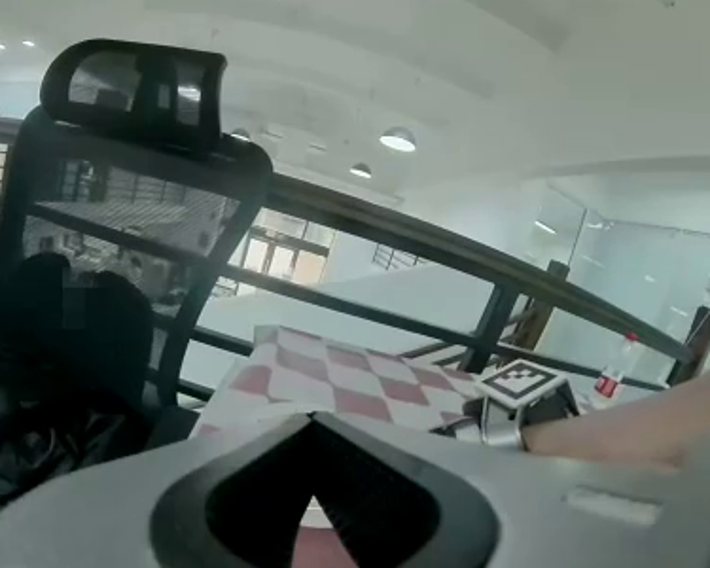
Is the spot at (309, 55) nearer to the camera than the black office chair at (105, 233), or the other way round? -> the black office chair at (105, 233)
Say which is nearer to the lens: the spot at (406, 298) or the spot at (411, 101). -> the spot at (406, 298)
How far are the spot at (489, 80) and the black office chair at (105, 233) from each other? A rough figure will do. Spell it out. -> four hundred sixty centimetres
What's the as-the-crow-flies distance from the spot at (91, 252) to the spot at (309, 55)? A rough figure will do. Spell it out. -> four hundred fifty-nine centimetres
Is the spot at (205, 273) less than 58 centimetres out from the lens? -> yes
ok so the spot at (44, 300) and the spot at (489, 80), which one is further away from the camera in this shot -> the spot at (489, 80)
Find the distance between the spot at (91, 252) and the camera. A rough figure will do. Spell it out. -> thirty-six centimetres
